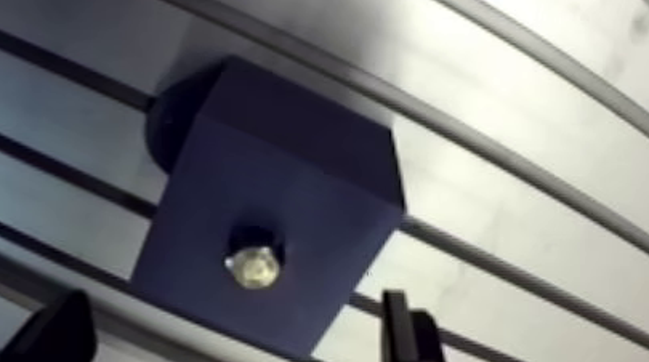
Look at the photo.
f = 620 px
Operator: State how much farther from the camera the spot at pixel [641, 159] is than the spot at pixel [302, 335]. Use a full sentence.
Robot: The difference in camera distance, the spot at pixel [641, 159] minus the spot at pixel [302, 335], is 4.1 centimeters.
Operator: State how much farther from the camera the spot at pixel [566, 271] is than the spot at pixel [502, 39]. Use a full sentence.
Robot: The difference in camera distance, the spot at pixel [566, 271] minus the spot at pixel [502, 39], is 4.9 centimeters.
Operator: State how much farther from the camera the spot at pixel [120, 247] is than the spot at pixel [47, 325]. Use a full sentence.
Robot: The difference in camera distance, the spot at pixel [120, 247] minus the spot at pixel [47, 325], is 15.5 centimeters.
Operator: Distance of the spot at pixel [351, 213] from the lens? Use a full sentence.
Robot: The range from the camera to the spot at pixel [351, 213] is 19.9 centimeters.
Operator: Please compute the straight-line distance between the spot at pixel [502, 39] and the spot at pixel [351, 213]. Use a full sentence.
Robot: The spot at pixel [502, 39] and the spot at pixel [351, 213] are 10.4 centimeters apart.
